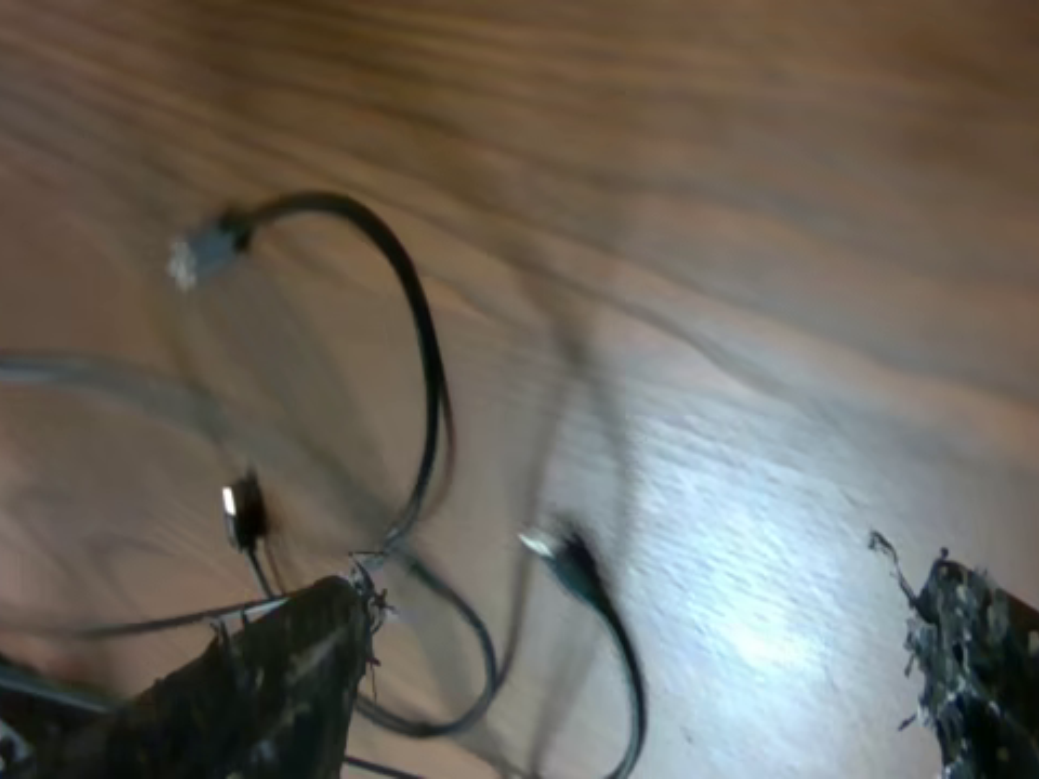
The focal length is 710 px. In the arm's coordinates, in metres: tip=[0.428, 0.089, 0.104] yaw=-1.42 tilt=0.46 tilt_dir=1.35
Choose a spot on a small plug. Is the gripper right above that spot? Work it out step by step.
Small plug: pixel (215, 245)
Where the gripper would land: (795, 414)
Offset right in the picture ≈ -0.237 m
Offset up in the picture ≈ 0.039 m
Picture right, in the arm's axes = (cos(yaw), sin(yaw)) = (cos(-1.42), sin(-1.42)) = (0.150, -0.989)
Picture up, in the arm's axes = (-sin(yaw), cos(yaw)) = (0.989, 0.150)
Move = offset right × picture right + offset up × picture up = -0.237 × (0.150, -0.989) + 0.039 × (0.989, 0.150) = (0.003, 0.240) m
New position = tip + move = (0.428, 0.089) + (0.003, 0.240) = (0.431, 0.329) m
Length of the move = √(0.003² + 0.240²) = 0.240 m
Lined up (within 0.02 m)? 0.240 ≥ 0.02, so no
